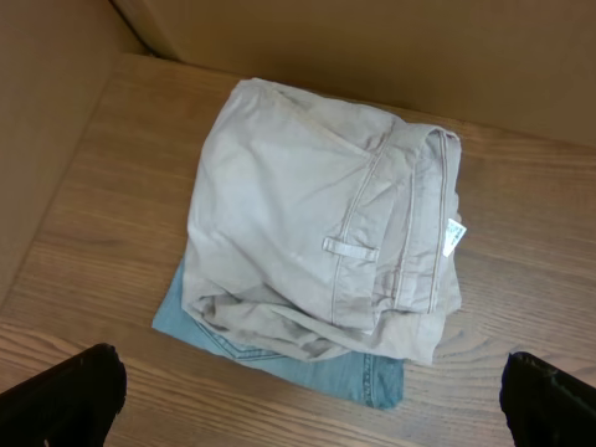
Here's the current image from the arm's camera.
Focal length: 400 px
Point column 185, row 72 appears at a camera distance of 552 mm.
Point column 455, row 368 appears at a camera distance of 421 mm.
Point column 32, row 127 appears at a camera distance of 454 mm.
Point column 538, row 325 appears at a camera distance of 428 mm.
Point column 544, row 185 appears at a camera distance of 474 mm.
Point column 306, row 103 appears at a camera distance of 414 mm.
